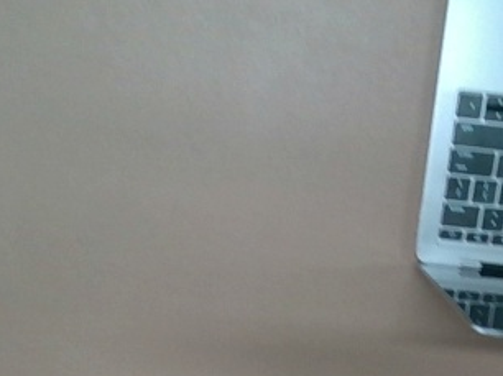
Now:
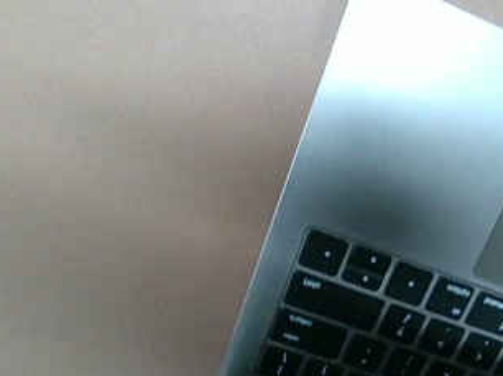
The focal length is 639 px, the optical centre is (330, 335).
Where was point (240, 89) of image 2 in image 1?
[404, 23]
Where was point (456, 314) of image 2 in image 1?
out of view
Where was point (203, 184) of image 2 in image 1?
[391, 84]
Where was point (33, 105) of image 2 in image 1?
[293, 63]
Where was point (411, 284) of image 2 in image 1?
out of view
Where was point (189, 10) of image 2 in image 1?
out of view
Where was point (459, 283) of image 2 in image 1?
out of view
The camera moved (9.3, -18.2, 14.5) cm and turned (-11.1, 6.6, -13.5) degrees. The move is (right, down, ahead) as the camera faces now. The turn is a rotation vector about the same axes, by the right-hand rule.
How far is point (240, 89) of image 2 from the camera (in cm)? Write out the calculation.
Same point in image 1: (404, 23)
Lens distortion: small
Without the rotation = (404, 23) rotated by (11.1, -6.6, 13.5) degrees = (429, -120)
Parallax in y = -120 - 89 = -209 px
Pixels from centre = -120 - 335 = -455 px
Depth = (focal length * move down - pixels from centre * move ahead) / parallax = (639 * (-18.2) - (-455) * 14.5) / (-209) = (-11629.8 - (-6597.5)) / (-209) = -5032.3 / (-209) = 24.1 cm
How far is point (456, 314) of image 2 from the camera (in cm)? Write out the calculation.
Same point in image 1: out of view, so can't triangulate
Depth ≈ 27.2 cm
